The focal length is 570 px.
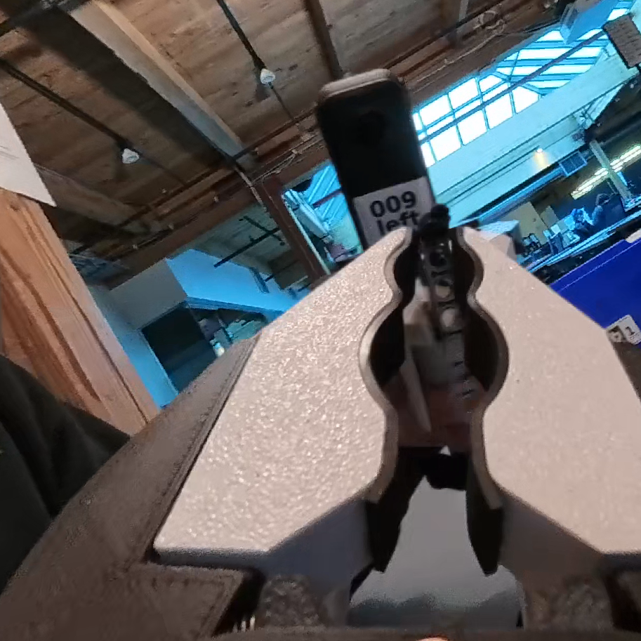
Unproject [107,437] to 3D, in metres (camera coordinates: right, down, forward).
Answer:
(-0.142, 0.080, 0.455)

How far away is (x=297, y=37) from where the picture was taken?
15.035ft

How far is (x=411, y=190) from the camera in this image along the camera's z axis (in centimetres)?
27.7

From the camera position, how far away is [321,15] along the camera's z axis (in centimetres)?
412.6

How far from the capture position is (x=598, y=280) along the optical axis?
0.521m

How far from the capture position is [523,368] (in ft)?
0.276

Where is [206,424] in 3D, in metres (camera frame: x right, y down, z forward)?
(-0.014, 0.014, 0.085)

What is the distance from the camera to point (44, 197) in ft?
4.064

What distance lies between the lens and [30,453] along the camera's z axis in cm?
38.2

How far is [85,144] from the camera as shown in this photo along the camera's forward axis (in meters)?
4.691
